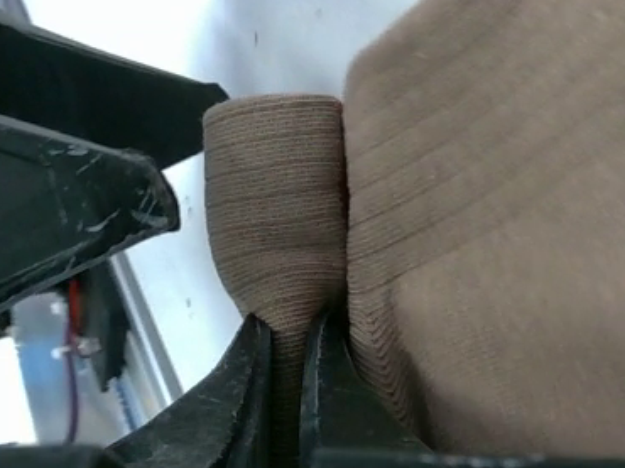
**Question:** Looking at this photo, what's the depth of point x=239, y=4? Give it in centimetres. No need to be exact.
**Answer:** Approximately 19 cm.

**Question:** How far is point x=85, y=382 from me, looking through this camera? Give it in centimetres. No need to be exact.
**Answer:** Approximately 49 cm.

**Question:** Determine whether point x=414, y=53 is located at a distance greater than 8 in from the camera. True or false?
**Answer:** False.

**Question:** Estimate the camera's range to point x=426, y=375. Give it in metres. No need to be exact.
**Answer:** Approximately 0.12 m.

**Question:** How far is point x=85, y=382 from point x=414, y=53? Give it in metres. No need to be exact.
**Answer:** Approximately 0.44 m.

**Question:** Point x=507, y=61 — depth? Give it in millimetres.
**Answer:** Approximately 103 mm.

